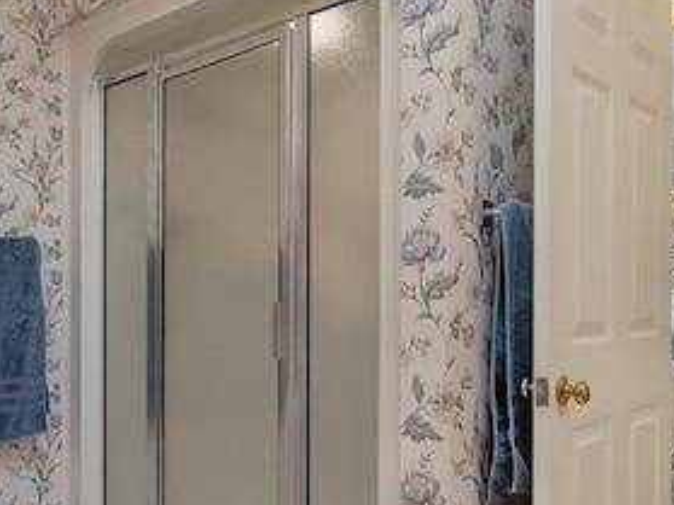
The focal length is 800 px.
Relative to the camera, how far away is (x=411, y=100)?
1.77m

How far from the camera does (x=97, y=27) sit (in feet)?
8.97

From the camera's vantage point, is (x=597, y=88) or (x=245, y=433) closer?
(x=597, y=88)

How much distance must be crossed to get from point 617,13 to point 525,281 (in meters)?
0.70

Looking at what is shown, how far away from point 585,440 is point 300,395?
0.78m

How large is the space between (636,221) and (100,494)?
199 cm

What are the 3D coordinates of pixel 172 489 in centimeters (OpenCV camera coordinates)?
(-55, 79, 255)

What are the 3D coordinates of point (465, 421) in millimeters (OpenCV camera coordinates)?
(271, 366, 1711)

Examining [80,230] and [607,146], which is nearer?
[607,146]

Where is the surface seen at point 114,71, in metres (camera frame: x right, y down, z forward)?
(-0.80, -0.64, 2.84)

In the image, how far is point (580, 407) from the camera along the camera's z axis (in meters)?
1.76

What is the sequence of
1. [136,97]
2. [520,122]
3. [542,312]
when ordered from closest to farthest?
[542,312], [520,122], [136,97]

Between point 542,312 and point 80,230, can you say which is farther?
point 80,230

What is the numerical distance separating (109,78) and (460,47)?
5.12ft

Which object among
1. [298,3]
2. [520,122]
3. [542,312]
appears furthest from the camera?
[298,3]

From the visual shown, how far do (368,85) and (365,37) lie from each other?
129 millimetres

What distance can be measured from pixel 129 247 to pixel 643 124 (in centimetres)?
165

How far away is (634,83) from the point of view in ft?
6.84

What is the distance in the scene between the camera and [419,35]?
1.77 metres

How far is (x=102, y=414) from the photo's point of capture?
2.79 m

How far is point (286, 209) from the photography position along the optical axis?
90.2 inches

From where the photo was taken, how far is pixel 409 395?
1.74 meters

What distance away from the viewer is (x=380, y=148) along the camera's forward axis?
1935 mm
